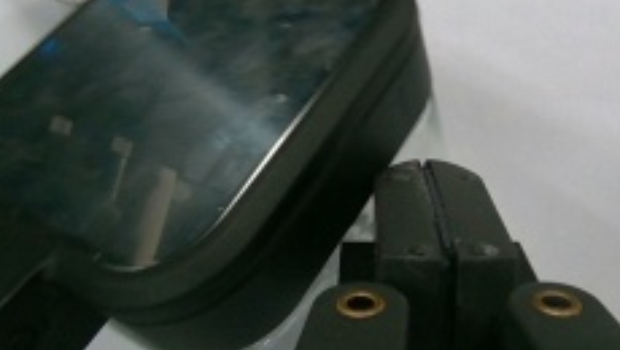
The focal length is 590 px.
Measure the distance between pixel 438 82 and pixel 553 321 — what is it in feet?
0.488

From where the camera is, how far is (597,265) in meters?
0.145

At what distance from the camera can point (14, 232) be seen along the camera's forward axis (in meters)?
0.105

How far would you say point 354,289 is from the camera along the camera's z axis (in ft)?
0.240

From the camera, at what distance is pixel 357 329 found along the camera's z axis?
0.066m

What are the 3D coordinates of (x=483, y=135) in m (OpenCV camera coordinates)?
(0.056, -0.013, 0.183)

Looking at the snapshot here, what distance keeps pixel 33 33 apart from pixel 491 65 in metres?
0.231

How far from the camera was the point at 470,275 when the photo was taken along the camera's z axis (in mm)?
74

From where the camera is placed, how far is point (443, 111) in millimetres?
195

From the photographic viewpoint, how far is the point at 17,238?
0.104m

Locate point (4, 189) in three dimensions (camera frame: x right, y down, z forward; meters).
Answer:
(-0.053, 0.003, 0.109)

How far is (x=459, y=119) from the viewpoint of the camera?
0.190 meters

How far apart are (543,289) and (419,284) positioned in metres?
0.016

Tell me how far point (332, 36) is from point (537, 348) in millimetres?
67

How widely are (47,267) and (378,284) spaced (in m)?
0.057

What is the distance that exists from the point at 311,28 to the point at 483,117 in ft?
0.316

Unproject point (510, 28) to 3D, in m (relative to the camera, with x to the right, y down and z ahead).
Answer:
(0.074, -0.054, 0.208)

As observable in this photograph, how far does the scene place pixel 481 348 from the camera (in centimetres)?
7.5

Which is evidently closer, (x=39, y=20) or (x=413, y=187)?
(x=413, y=187)

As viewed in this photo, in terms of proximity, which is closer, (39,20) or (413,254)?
(413,254)
